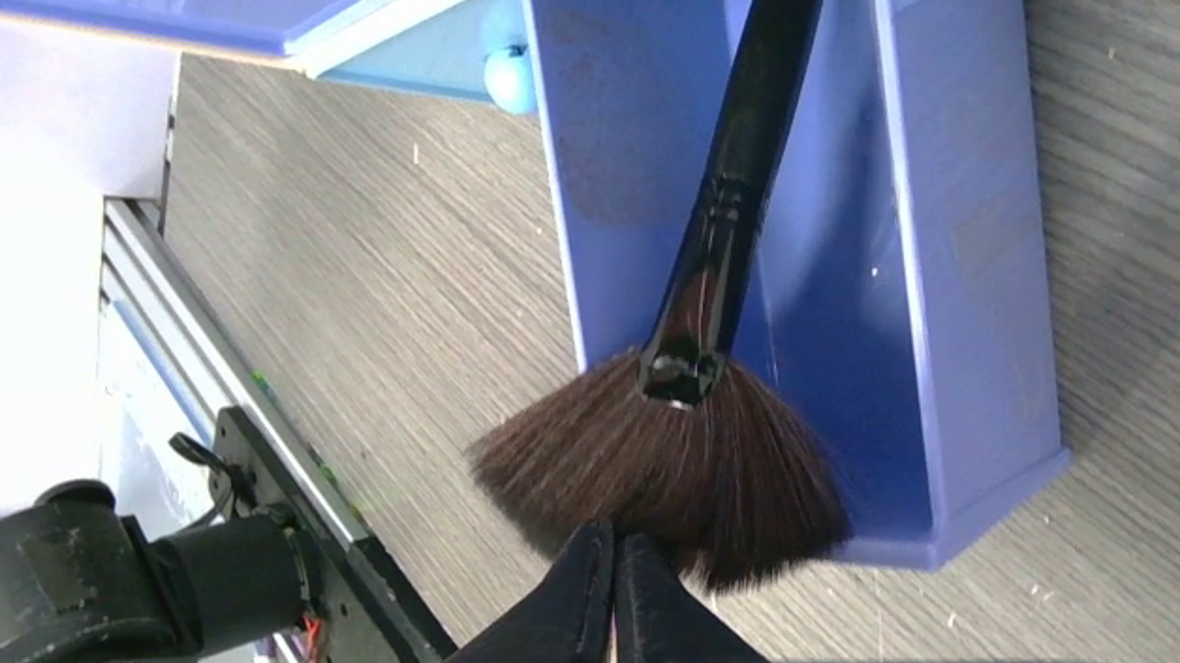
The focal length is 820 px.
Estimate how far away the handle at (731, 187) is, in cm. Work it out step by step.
True size ≈ 1.2 cm
Edge pixels: (704, 179), (767, 198)
Apparent size = √((767 − 704)² + (198 − 179)²) = 66 px
Distance = focal length × true size ÷ apparent size = 820 × 1.2 ÷ 66 = 14.9 cm
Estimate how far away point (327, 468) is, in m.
0.409
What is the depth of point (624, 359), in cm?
16.2
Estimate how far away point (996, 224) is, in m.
0.144
